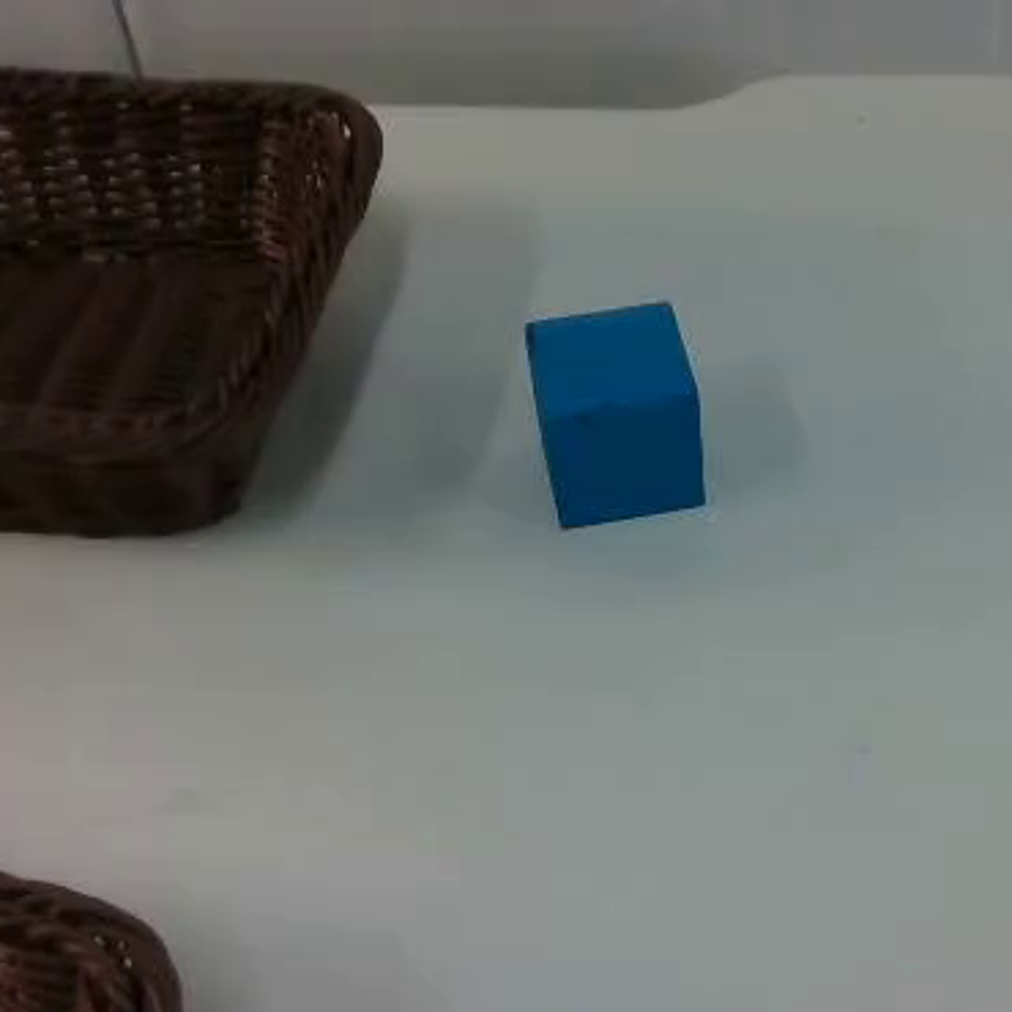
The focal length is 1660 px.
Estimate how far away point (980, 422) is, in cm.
57.7
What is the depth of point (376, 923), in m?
0.453
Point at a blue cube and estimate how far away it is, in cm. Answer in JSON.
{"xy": [616, 389], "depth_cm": 51.6}
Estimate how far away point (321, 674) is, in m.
0.512
